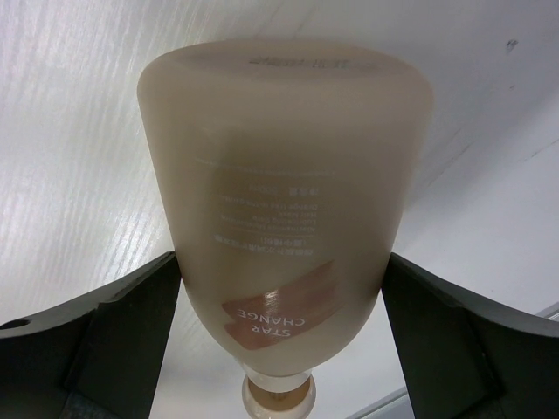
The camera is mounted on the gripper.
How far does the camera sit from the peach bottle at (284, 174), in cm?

8.3

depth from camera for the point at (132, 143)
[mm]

145

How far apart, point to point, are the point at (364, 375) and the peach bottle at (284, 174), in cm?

24.6

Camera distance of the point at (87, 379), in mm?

77

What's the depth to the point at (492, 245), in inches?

7.2

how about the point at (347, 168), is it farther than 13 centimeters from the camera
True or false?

false

